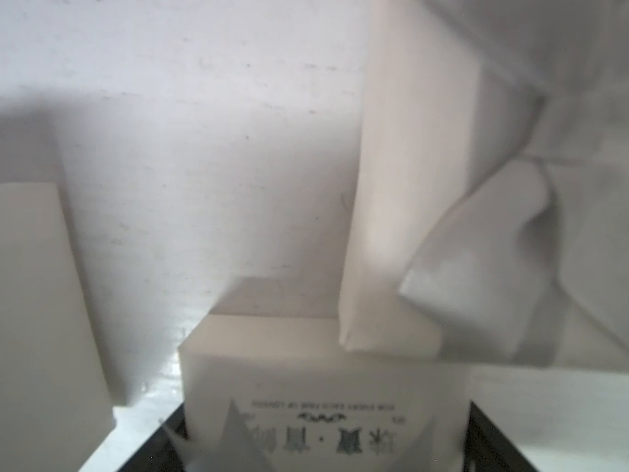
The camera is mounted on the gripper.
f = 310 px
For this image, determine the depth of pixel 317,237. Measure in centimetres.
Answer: 8.7 centimetres or so.
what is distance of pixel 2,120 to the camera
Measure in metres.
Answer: Its depth is about 0.085 metres.
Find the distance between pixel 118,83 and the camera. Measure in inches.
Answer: It's about 3.2 inches away.
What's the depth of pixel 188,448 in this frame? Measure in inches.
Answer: The camera is 2.9 inches from pixel 188,448.
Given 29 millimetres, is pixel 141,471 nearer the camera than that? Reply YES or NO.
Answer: NO
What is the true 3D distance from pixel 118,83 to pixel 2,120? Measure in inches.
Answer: Somewhere around 1.3 inches.
